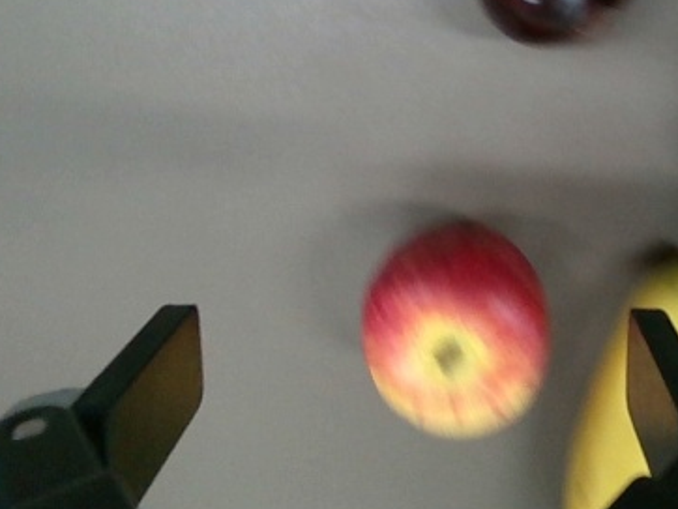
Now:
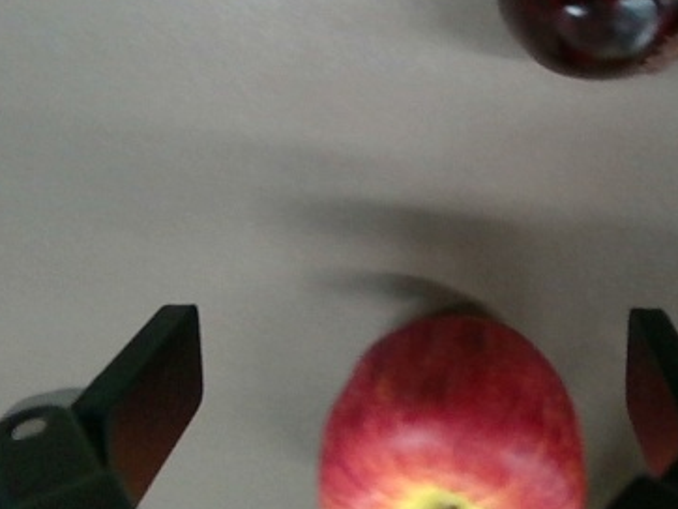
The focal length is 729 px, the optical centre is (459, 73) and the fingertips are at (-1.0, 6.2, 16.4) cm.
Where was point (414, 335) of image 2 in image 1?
[424, 235]
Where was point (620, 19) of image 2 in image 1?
[561, 5]
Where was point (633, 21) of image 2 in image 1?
[570, 6]
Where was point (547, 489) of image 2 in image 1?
[523, 329]
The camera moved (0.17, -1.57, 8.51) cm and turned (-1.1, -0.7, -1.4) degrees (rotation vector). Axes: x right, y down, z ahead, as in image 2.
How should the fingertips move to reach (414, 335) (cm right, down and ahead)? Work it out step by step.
In image 1: (424, 235)
Lens distortion: small
Corrected for the turn = (424, 235) rotated by (1.1, 0.7, 1.4) degrees = (429, 220)
Parallax in y = 220 − 335 = -115 px
Pixels from centre = 220 − 73 = 147 px
Depth = (focal length × move down − pixels from centre × move ahead) ÷ parallax = (729 × (-1.57) − 147 × 8.51) ÷ (-115) = (-1144.53 − 1250.97) ÷ (-115) = -2395.5 ÷ (-115) = 20.8 cm
Right of the camera = (x − centre x) × depth ÷ focal length = (414 − 459) × 20.8 ÷ 729 = -1.3 cm
Down from the camera = (y − centre y) × depth ÷ focal length = (335 − 73) × 20.8 ÷ 729 = 7.5 cm
From the fingertips = (right, down, depth) − fingertips = (-1.3, 7.5, 20.8) − (-1.0, 6.2, 16.4) = (-0.3, 1.3, 4.4) cm
Between the fingers? no
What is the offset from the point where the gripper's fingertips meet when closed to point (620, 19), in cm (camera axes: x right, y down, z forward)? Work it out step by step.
In image 1: (561, 5)
Lens distortion: small
Corrected for the turn = (561, 5) rotated by (1.1, 0.7, 1.4) degrees = (572, -7)
Parallax in x = 572 − 620 = -48 px
Pixels from centre = 572 − 459 = 113 px
Depth = (focal length × move right − pixels from centre × move ahead) ÷ parallax = (729 × 0.17 − 113 × 8.51) ÷ (-48) = (123.93 − 961.63) ÷ (-48) = -837.7 ÷ (-48) = 17.5 cm
Right of the camera = (x − centre x) × depth ÷ focal length = (620 − 459) × 17.5 ÷ 729 = 3.9 cm
Down from the camera = (y − centre y) × depth ÷ focal length = (19 − 73) × 17.5 ÷ 729 = -1.3 cm
From the fingertips = (right, down, depth) − fingertips = (3.9, -1.3, 17.5) − (-1.0, 6.2, 16.4) = (4.9, -7.5, 1.1) cm
Between the fingers? no
